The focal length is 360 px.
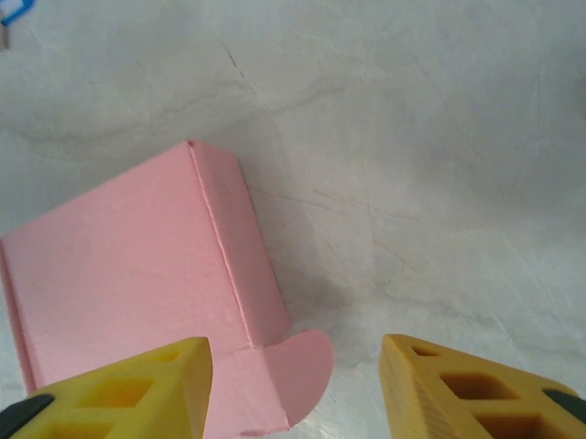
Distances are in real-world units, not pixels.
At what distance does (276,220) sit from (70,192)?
0.156 metres

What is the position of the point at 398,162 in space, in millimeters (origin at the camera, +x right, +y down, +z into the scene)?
(55, -29, 181)

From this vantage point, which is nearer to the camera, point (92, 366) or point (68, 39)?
point (92, 366)

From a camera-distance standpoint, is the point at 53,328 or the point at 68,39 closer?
the point at 53,328

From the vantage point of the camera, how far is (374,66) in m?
0.185

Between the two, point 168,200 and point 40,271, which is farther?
point 40,271

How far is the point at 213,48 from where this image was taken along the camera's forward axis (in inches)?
8.49

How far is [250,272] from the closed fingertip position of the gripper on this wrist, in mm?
89

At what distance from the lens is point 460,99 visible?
0.563 ft

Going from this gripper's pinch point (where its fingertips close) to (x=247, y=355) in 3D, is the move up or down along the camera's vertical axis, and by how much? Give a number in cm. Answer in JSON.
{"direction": "down", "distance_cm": 2.6}

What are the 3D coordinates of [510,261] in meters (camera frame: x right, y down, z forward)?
(0.102, 0.019, 0.164)

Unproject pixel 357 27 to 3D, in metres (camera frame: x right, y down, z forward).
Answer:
(0.036, -0.102, 0.188)

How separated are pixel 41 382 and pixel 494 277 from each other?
9.75 inches

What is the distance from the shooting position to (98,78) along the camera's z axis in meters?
0.245

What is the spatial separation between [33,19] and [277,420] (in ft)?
1.049

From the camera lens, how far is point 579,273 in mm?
156

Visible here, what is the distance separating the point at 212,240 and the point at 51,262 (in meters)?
0.105

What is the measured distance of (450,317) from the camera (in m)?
0.172

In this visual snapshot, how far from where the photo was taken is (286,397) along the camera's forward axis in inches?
6.30

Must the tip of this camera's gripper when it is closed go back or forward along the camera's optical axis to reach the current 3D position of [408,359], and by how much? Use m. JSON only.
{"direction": "back", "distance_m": 0.018}

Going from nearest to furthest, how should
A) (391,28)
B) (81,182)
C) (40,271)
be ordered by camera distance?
(391,28)
(40,271)
(81,182)

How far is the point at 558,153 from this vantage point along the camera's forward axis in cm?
15.9

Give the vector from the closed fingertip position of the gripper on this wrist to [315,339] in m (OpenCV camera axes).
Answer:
(0.011, 0.022, 0.079)

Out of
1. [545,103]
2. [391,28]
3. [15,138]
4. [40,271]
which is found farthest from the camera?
[15,138]

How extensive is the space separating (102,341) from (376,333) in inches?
5.66

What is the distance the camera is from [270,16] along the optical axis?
0.669ft

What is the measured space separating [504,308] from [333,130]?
12.0 cm
